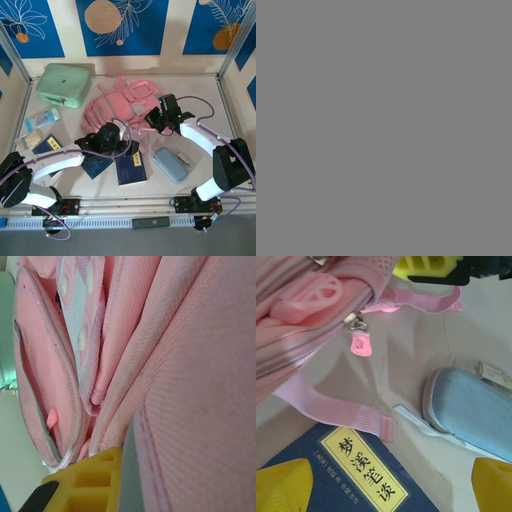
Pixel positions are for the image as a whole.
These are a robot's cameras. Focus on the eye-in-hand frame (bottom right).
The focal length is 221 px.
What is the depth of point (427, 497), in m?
0.214
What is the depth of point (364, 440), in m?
0.206
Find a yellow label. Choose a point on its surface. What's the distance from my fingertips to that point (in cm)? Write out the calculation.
Where the fingertips would meet: at (391, 469), depth ≈ 9.4 cm
Yellow label: at (365, 471), depth ≈ 20.0 cm
Ahead = object depth − fingertip depth = 20.0 − 9.4 = 10.6 cm
Right of the fingertips ≈ -2.2 cm
Down from the fingertips ≈ 4.1 cm
Total distance = √(ahead² + right² + down²) = √(10.6² + (-2.2)² + 4.1²) = 11.6 cm
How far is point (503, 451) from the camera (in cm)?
24.6
